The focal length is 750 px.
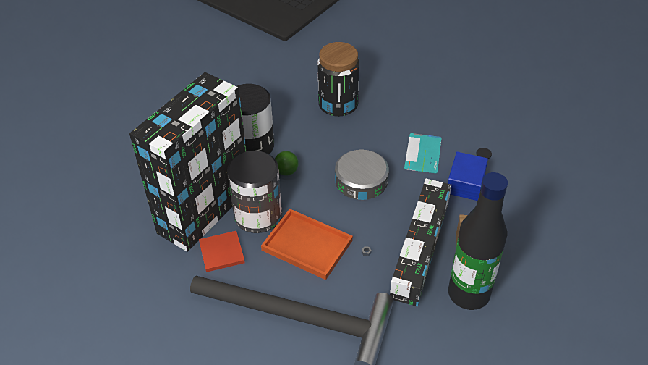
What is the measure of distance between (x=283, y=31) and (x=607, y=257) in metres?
0.734

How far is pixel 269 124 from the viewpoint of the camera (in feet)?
3.974

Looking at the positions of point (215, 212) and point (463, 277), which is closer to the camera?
point (463, 277)

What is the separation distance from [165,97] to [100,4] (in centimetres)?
34.1

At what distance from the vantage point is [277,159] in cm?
120.3

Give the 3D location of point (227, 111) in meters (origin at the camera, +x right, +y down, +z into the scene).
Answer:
(-0.135, -0.098, 1.053)

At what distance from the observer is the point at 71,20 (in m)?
1.520

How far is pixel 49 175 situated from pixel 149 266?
0.873 ft

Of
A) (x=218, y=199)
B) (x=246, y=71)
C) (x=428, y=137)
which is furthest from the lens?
(x=246, y=71)

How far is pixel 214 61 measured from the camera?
1426mm

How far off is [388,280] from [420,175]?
216mm

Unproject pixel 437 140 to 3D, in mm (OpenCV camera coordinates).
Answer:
(191, -70, 1276)

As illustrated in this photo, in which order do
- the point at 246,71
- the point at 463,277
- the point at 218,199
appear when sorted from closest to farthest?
the point at 463,277, the point at 218,199, the point at 246,71

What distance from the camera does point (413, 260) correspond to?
1.053 metres

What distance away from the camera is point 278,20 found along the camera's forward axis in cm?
149.3

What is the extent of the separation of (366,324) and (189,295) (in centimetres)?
25.7

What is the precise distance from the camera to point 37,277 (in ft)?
3.589

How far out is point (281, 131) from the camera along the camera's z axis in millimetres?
1296

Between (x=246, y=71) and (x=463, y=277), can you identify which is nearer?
(x=463, y=277)

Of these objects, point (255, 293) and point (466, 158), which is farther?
point (466, 158)

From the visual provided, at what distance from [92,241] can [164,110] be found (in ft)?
0.845

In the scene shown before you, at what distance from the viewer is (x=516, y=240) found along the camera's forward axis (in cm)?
113.1

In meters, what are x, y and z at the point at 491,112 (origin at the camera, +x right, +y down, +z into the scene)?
(0.294, -0.122, 1.324)
